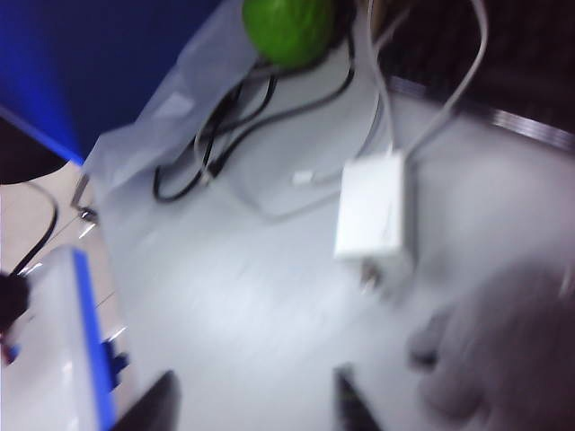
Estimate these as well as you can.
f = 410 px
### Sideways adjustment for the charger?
56 millimetres right

